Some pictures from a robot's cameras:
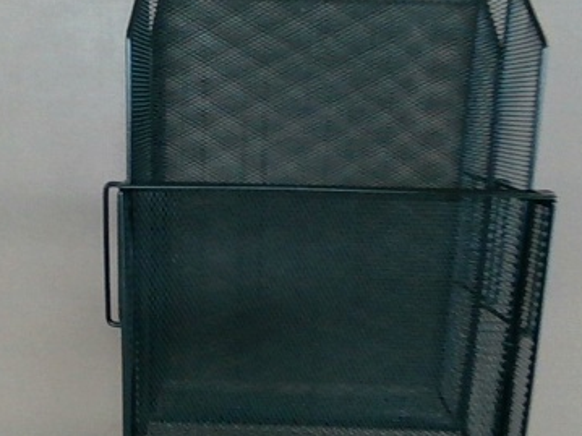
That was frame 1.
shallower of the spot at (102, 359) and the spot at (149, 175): the spot at (149, 175)
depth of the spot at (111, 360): 0.52 metres
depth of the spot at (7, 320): 0.51 metres
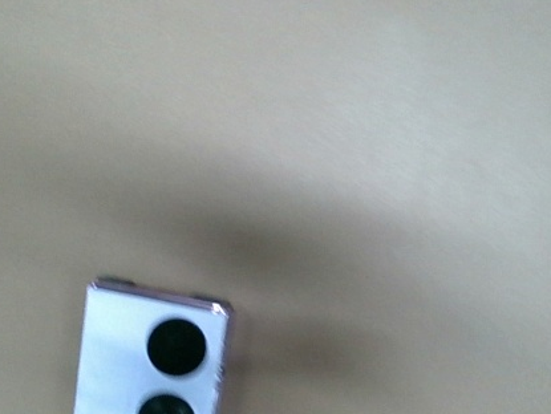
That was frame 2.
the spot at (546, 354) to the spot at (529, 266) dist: 0.05 metres
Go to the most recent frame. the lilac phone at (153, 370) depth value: 0.25 metres
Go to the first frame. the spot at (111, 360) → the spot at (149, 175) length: 0.18 metres
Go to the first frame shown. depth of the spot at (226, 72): 0.49 metres
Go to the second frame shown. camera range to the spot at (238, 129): 0.26 metres
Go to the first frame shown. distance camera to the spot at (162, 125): 0.49 metres
